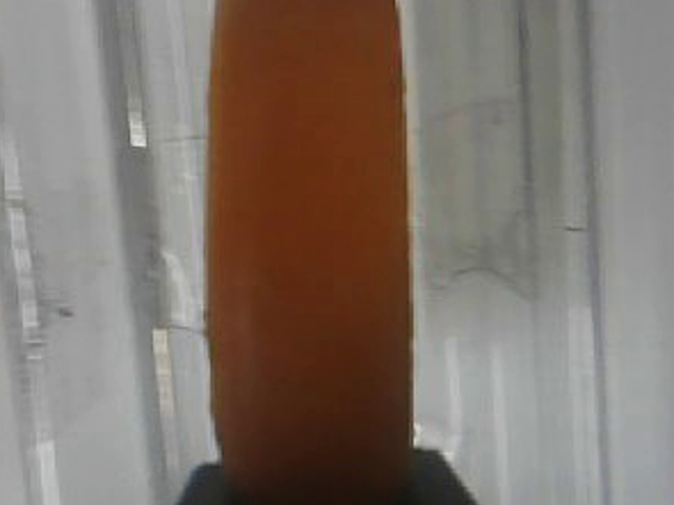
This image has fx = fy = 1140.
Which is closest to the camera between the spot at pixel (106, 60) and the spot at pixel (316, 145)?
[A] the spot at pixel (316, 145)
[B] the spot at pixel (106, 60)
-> [A]
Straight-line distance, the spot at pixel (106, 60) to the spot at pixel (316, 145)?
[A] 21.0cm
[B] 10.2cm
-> [A]
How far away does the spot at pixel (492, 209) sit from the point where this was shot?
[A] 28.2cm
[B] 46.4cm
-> [A]
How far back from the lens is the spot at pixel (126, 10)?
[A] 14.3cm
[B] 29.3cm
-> [B]
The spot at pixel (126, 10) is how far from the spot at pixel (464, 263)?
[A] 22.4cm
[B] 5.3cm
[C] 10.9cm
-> [C]
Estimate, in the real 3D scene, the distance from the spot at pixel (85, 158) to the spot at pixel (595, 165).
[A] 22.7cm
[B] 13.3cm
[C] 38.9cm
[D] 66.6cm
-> [B]
